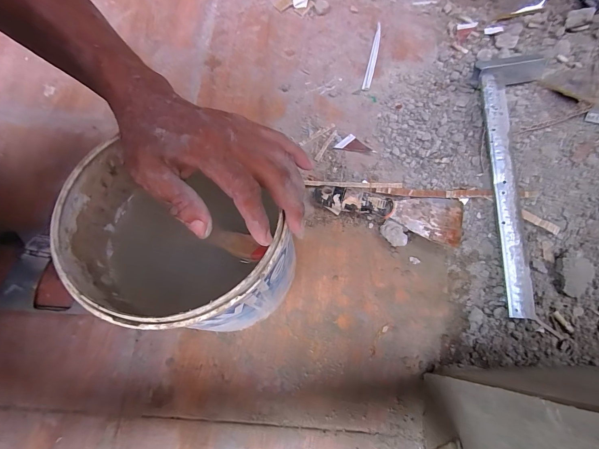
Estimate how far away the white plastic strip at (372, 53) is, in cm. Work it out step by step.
Endpoints: (380, 24), (364, 91)
True span: about 11.8 cm
Apparent span = sqrt((380 - 364)^2 + (91 - 24)^2) = 69 px
Focal length: about 320 px
Depth = focal length * true span / apparent span = 320 * 11.8 / 69 = 54.7 cm
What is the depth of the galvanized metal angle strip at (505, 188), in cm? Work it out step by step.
Endpoints: (520, 56), (511, 318)
True span: about 35.5 cm
Apparent span = sqrt((520 - 511)^2 + (318 - 56)^2) = 262 px
Depth = focal length * true span / apparent span = 320 * 35.5 / 262 = 43.4 cm
